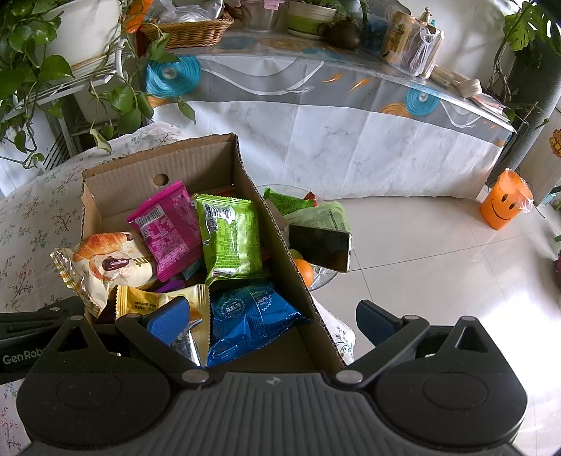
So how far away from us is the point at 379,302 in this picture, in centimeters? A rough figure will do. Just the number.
61

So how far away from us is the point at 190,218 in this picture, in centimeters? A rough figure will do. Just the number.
24

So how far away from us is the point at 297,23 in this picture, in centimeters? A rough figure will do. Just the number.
52

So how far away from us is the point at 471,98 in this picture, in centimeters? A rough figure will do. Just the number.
54

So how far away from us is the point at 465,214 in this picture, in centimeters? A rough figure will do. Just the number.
87

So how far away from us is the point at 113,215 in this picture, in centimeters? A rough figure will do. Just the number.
30

